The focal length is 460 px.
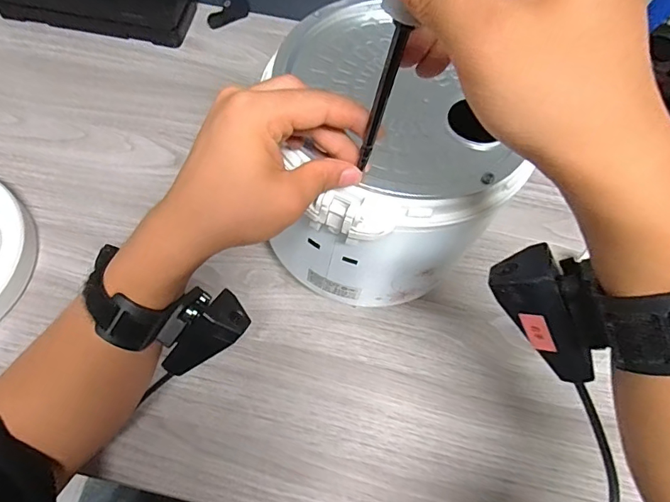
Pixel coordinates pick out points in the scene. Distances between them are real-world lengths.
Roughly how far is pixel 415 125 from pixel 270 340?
0.755ft

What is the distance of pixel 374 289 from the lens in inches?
15.41

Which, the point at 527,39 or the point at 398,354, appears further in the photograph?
the point at 398,354

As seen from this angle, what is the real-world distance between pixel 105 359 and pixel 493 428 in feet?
1.094

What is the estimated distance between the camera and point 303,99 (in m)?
0.236

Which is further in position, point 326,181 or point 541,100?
point 326,181

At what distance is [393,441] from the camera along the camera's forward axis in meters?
0.400

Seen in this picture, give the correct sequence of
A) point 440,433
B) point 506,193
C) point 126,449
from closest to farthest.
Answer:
1. point 506,193
2. point 126,449
3. point 440,433

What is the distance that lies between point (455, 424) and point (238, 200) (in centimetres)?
30.2

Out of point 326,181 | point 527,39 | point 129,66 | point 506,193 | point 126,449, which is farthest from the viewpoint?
point 129,66

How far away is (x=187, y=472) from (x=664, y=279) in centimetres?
35.8

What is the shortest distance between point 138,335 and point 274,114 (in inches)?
6.04

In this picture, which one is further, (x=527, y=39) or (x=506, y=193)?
(x=506, y=193)

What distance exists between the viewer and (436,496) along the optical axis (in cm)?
38.2

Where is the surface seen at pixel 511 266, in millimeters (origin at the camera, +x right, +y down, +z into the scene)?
(88, 9, 239)

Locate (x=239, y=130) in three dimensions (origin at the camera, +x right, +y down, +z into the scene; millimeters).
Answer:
(-48, -58, 226)

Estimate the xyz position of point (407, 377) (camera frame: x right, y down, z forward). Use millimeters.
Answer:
(67, 120, 430)

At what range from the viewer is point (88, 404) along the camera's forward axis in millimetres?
275

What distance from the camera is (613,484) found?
245 millimetres

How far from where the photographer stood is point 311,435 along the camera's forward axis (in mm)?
394

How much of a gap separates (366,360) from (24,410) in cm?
28.0

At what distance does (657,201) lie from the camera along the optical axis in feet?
0.545

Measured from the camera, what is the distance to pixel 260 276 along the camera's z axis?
0.460 metres
